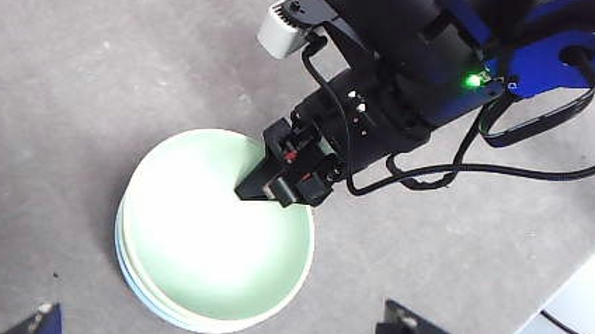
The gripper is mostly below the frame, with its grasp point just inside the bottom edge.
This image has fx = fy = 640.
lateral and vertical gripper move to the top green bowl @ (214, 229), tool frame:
left by 0.5 centimetres, down by 12.1 centimetres
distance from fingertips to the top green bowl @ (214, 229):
34.9 centimetres
